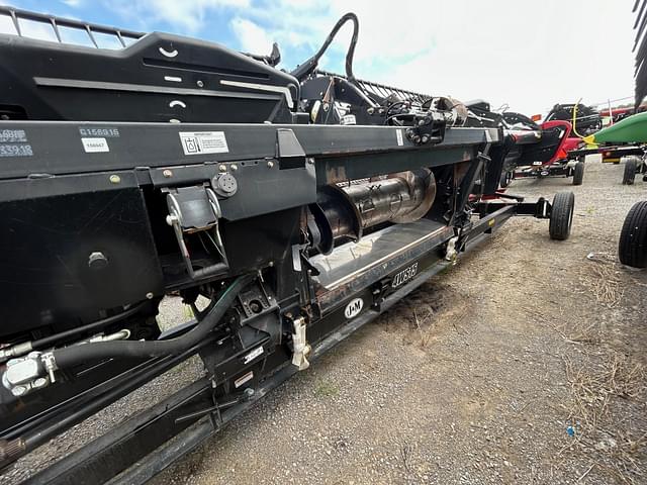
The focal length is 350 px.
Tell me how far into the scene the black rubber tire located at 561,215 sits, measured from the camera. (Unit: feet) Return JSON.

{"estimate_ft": 14.6}

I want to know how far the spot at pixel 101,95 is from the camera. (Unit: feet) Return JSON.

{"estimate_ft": 4.5}

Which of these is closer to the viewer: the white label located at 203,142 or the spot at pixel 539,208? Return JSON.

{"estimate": "white label located at 203,142"}

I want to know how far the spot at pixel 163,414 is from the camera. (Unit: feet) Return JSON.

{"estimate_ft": 5.2}

